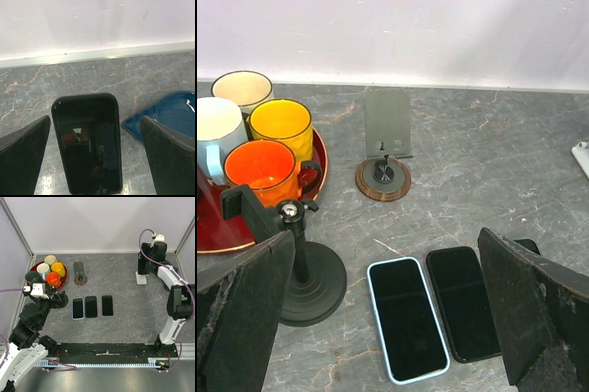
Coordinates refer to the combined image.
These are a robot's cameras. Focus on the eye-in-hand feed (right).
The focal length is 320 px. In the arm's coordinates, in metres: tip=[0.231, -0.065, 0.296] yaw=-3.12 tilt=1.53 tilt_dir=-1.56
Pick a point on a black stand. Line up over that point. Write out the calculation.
Black stand: at (312, 282)
Spot straight below the gripper: (355, 358)
Error right in the image ≈ -0.061 m
Error up in the image ≈ 0.084 m
Image right, in the arm's axes = (cos(yaw), sin(yaw)) = (cos(-3.12), sin(-3.12)) = (-1.000, -0.022)
Image up, in the arm's axes = (-sin(yaw), cos(yaw)) = (0.022, -1.000)
Move = error right × image right + error up × image up = -0.061 × (-1.000, -0.022) + 0.084 × (0.022, -1.000) = (0.063, -0.083) m
Target = tip + move = (0.231, -0.065) + (0.063, -0.083) = (0.294, -0.148) m
Length of the move = √(0.063² + (-0.083)²) = 0.104 m
Already lined up (within 0.02 m)? 0.104 ≥ 0.02, so no
